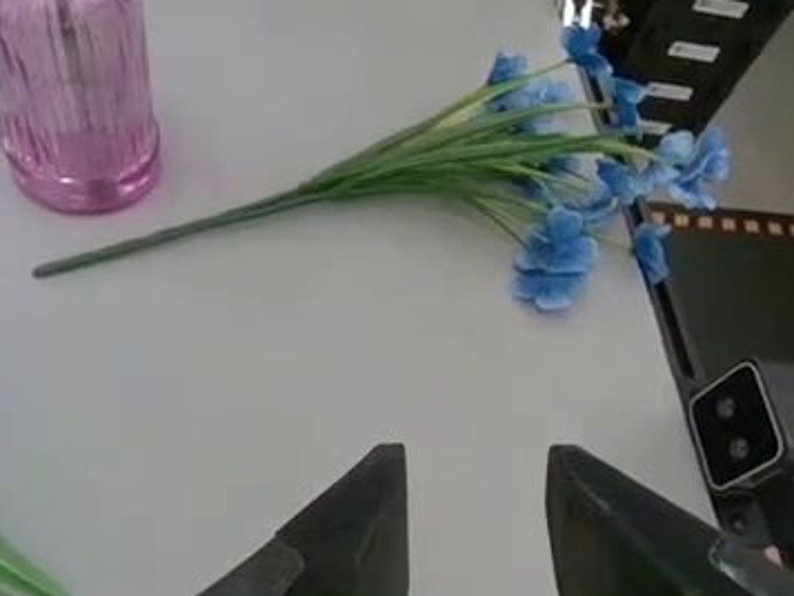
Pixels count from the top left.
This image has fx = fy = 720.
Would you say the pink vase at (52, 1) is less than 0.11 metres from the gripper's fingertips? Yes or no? no
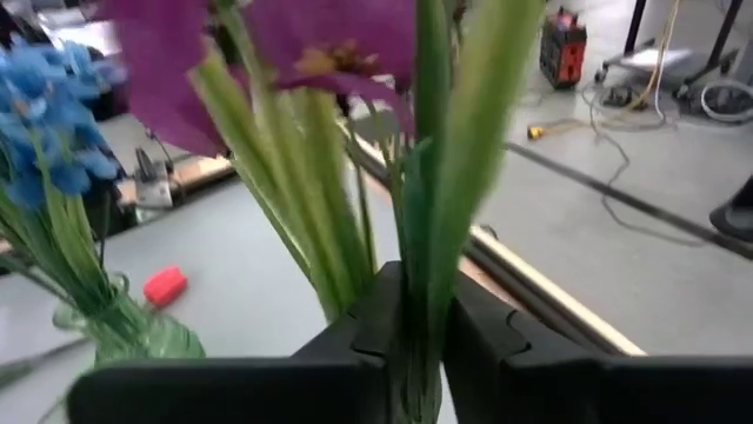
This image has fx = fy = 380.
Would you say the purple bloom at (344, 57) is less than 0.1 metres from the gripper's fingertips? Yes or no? yes
